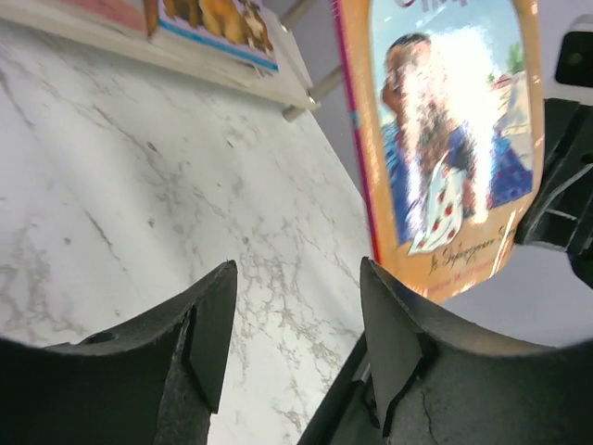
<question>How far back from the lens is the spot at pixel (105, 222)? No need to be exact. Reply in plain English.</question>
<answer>The camera depth at the spot at pixel (105, 222) is 0.36 meters.</answer>
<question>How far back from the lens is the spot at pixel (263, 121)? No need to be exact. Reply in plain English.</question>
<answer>The camera depth at the spot at pixel (263, 121) is 0.62 meters.</answer>
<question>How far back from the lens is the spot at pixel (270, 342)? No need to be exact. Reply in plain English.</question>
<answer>The camera depth at the spot at pixel (270, 342) is 0.44 meters.</answer>
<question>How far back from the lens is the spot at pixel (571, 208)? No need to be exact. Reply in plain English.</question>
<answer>The camera depth at the spot at pixel (571, 208) is 0.25 meters.</answer>
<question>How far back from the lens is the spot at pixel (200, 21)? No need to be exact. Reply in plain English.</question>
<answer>The camera depth at the spot at pixel (200, 21) is 0.43 meters.</answer>
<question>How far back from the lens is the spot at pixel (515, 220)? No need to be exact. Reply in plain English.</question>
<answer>The camera depth at the spot at pixel (515, 220) is 0.21 meters.</answer>
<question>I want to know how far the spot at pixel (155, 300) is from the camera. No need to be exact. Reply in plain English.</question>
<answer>The distance from the camera to the spot at pixel (155, 300) is 0.36 meters.</answer>
